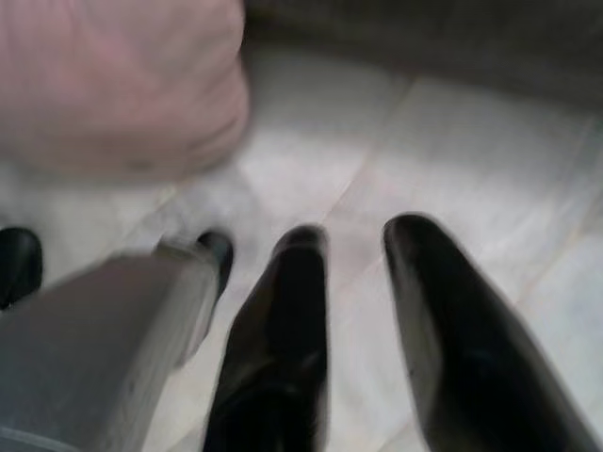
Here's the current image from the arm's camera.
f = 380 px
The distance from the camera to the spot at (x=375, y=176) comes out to 66.7 cm.
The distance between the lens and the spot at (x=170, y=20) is 29.2 cm.
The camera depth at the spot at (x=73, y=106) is 33.4 cm.
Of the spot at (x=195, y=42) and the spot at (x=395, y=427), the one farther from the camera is the spot at (x=395, y=427).
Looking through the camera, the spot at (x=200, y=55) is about 34.7 cm away.
